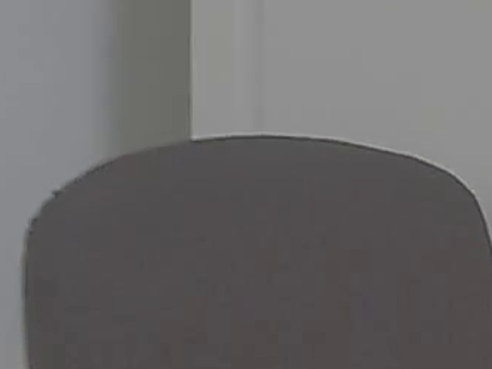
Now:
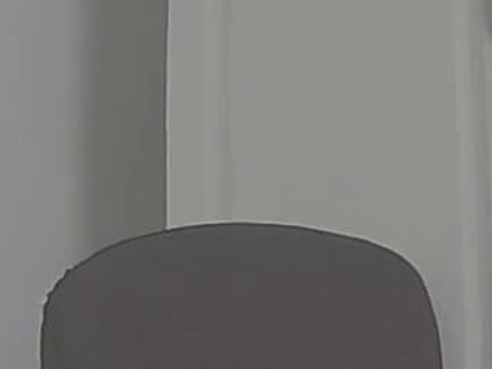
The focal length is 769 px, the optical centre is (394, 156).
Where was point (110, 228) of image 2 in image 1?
[124, 142]
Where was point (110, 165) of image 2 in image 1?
[142, 72]
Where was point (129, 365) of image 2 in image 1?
[128, 304]
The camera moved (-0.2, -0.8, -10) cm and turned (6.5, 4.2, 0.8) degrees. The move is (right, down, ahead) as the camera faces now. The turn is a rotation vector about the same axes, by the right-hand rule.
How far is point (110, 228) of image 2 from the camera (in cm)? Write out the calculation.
Same point in image 1: (124, 142)
Lens distortion: too large to triangulate
Depth: about 113.9 cm
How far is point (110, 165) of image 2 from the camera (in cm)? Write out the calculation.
Same point in image 1: (142, 72)
Lens distortion: too large to triangulate
Depth: about 116.5 cm
